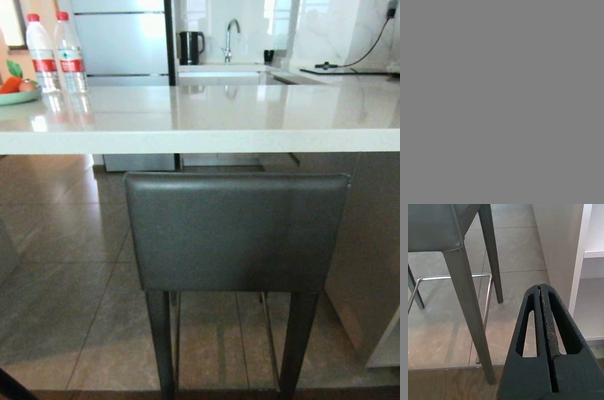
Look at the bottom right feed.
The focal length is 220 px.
Prompt: Camera distance of the spot at <465, 262>? Use mm.
Response: About 470 millimeters.

Prompt: If I'm looking through this camera, how far away is the spot at <535, 239>? Use mm.
Response: 1526 millimeters from the camera.

Prompt: In terms of distance to the camera, which is greater: the spot at <570, 245> or the spot at <414, 234>?
Response: My answer is the spot at <570, 245>.

Prompt: What's the range from the camera to the spot at <434, 383>? Use mm.
Response: The camera is 809 millimeters from the spot at <434, 383>.

